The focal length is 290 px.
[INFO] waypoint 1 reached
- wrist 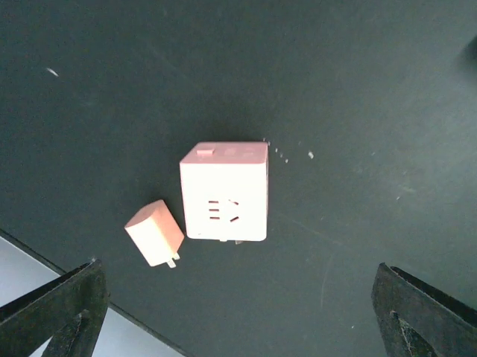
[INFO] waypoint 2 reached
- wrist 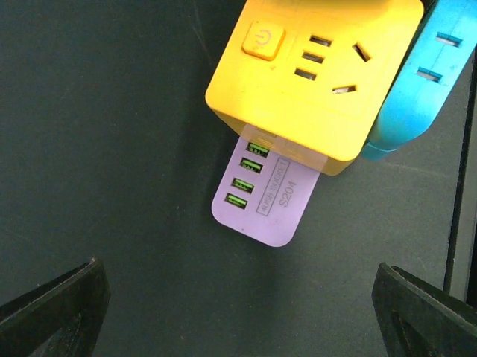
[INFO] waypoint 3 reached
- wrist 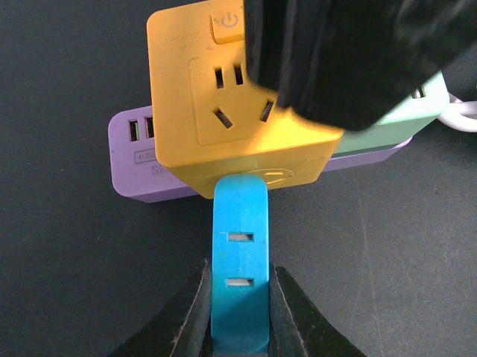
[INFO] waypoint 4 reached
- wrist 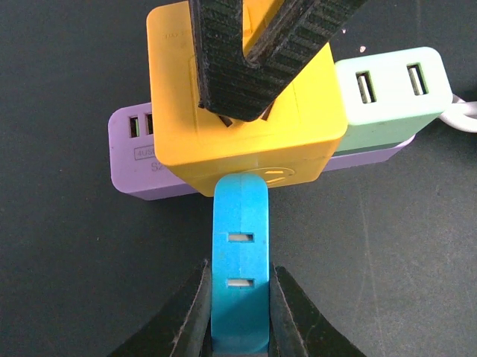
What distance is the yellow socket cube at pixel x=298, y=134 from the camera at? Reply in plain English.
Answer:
As far as I can tell, the yellow socket cube at pixel x=298, y=134 is 8.5 cm from the camera.
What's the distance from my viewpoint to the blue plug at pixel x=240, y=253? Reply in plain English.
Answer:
The blue plug at pixel x=240, y=253 sits 8.2 cm from the camera.
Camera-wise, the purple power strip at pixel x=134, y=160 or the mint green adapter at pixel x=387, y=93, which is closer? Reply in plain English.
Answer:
Of the mint green adapter at pixel x=387, y=93 and the purple power strip at pixel x=134, y=160, the one nearer the lens is the mint green adapter.
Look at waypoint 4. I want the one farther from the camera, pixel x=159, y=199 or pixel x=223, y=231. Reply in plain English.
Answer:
Comparing pixel x=159, y=199 with pixel x=223, y=231, the object at greater depth is pixel x=159, y=199.
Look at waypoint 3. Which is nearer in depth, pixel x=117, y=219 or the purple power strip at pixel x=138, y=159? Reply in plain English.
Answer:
Looking at pixel x=117, y=219 and the purple power strip at pixel x=138, y=159, what sits nearer the lens is the purple power strip at pixel x=138, y=159.
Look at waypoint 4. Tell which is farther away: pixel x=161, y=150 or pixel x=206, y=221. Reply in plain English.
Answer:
Comparing pixel x=161, y=150 with pixel x=206, y=221, the object at greater depth is pixel x=206, y=221.
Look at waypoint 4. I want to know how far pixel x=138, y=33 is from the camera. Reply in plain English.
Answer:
Measured from the camera, pixel x=138, y=33 is 20.7 cm away.
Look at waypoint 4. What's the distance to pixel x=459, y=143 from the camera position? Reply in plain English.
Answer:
The range from the camera to pixel x=459, y=143 is 16.7 cm.
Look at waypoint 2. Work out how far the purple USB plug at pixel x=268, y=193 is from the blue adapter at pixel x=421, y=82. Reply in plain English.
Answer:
A string stretched from the purple USB plug at pixel x=268, y=193 to the blue adapter at pixel x=421, y=82 would measure 8.8 cm.
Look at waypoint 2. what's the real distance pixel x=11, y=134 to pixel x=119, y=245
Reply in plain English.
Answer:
Pixel x=11, y=134 and pixel x=119, y=245 sit about 12.5 cm from each other.
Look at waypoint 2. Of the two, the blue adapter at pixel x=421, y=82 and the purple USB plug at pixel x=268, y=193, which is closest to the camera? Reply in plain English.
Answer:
Checking the blue adapter at pixel x=421, y=82 against the purple USB plug at pixel x=268, y=193, the one with less depth is the blue adapter.
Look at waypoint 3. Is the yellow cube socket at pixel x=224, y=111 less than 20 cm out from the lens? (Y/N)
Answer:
Y.
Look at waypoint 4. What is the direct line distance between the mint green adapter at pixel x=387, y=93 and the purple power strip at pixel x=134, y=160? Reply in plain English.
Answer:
The Euclidean distance from the mint green adapter at pixel x=387, y=93 to the purple power strip at pixel x=134, y=160 measures 12.0 cm.
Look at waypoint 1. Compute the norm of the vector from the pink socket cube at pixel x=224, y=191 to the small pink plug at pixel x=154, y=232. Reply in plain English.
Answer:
A straight line from the pink socket cube at pixel x=224, y=191 to the small pink plug at pixel x=154, y=232 would be 7.9 cm long.
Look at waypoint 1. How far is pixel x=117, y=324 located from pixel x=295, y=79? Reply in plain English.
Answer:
Measured point to point, pixel x=117, y=324 and pixel x=295, y=79 are 35.3 cm apart.
